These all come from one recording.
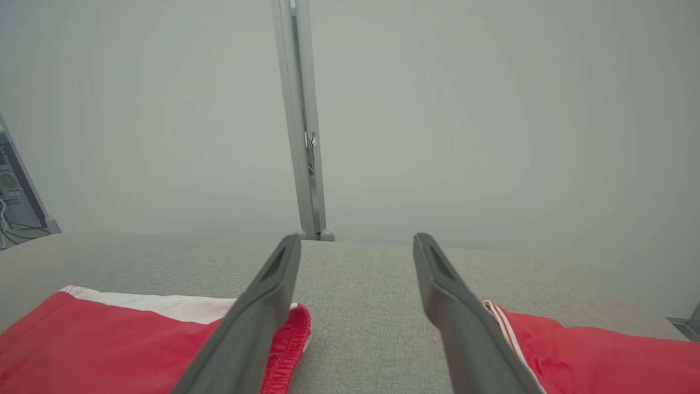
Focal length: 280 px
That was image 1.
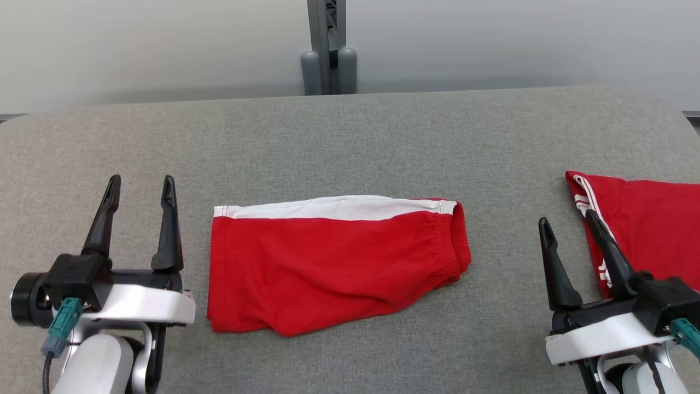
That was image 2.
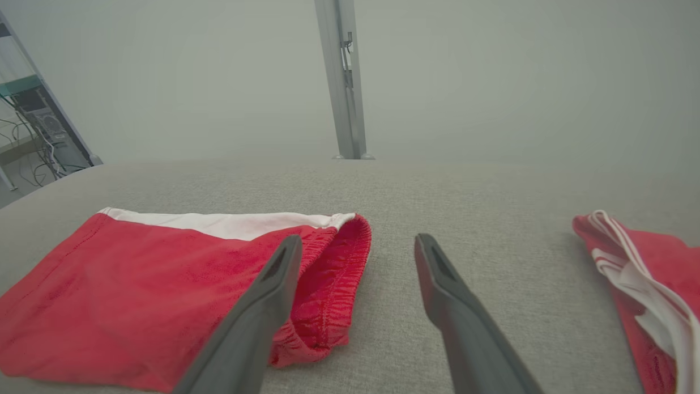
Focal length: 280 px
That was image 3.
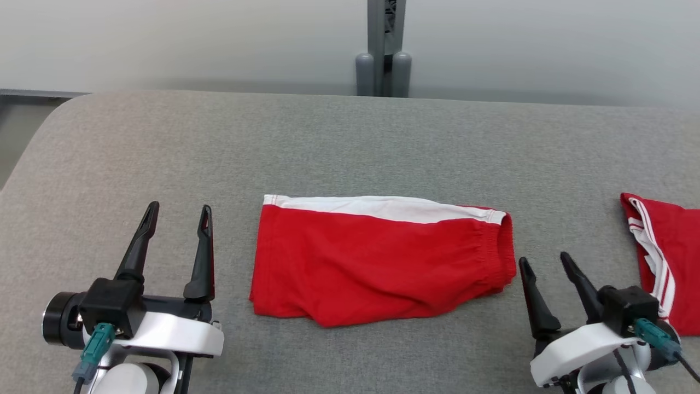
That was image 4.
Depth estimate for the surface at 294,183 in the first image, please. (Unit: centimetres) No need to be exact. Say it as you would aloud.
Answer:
seventy centimetres
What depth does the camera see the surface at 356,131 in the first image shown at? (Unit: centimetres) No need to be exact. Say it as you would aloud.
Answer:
sixty-four centimetres
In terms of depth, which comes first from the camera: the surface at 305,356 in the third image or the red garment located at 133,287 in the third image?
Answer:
the surface at 305,356 in the third image
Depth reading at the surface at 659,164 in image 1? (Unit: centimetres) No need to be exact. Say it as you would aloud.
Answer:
fifty-two centimetres
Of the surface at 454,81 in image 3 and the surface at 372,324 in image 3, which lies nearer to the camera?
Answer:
the surface at 372,324 in image 3
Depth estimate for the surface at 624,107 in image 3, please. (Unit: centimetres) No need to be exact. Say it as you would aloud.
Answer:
forty-seven centimetres
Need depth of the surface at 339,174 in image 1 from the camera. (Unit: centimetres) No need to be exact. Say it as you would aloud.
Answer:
sixty-eight centimetres
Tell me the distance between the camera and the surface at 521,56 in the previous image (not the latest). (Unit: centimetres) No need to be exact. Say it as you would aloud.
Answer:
forty-eight centimetres
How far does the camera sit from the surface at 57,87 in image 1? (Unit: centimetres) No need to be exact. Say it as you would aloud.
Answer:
seventy-three centimetres
